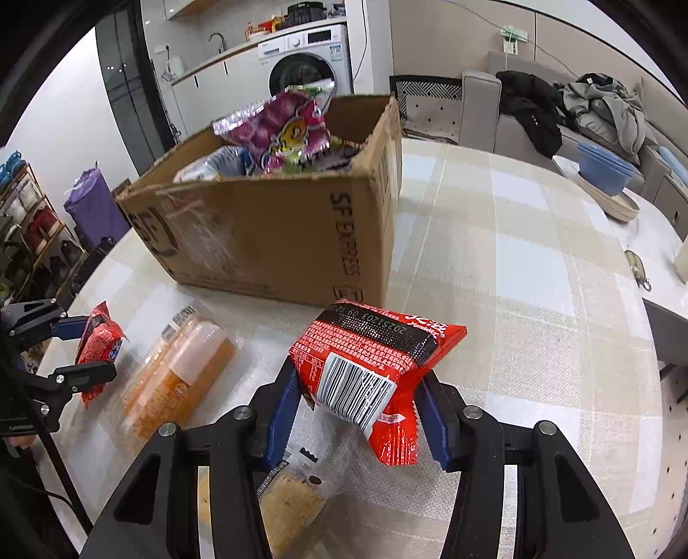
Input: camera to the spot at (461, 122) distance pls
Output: It's roughly 111.1 centimetres from the lens.
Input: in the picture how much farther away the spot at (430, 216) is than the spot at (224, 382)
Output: 8.8 centimetres farther.
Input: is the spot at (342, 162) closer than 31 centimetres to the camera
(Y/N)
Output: Y.
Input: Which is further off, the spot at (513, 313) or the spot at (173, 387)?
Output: That would be the spot at (513, 313).
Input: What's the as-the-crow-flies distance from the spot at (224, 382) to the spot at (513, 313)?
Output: I get 20.6 centimetres.
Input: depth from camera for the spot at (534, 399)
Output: Somewhere near 12.7 centimetres.
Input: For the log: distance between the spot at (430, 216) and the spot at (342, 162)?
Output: Around 12.5 centimetres, point to point.
